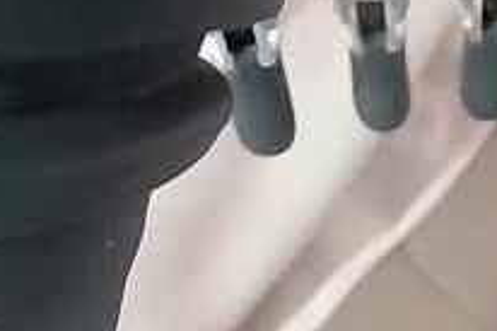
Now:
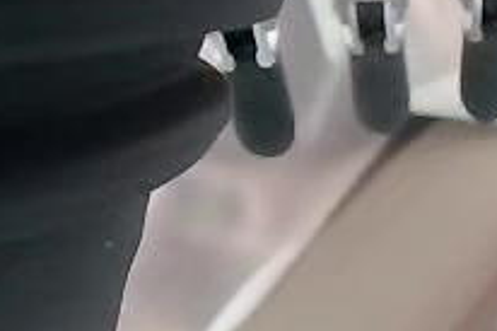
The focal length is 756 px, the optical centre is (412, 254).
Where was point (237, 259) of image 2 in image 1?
[427, 162]
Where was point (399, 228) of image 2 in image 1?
out of view
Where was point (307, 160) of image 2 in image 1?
hidden
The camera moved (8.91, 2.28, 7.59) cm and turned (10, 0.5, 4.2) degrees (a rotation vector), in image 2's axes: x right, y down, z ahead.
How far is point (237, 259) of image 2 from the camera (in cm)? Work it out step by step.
Match in image 1: (427, 162)
Lens distortion: small
Without the rotation = (427, 162) rotated by (-10, -0.5, -4.2) degrees = (418, 294)
Disparity in x = 418 - 237 = 181 px
Pixels from centre = 418 - 412 = 6 px
Depth = (focal length * move right - pixels from centre * move ahead) / disparity = (756 * 8.91 - 6 * 7.59) / 181 = (6735.96 - 45.54) / 181 = 6690.42 / 181 = 37.0 cm
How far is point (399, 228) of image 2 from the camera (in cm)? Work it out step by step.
Match in image 1: out of view, so can't triangulate
Depth: about 43.9 cm
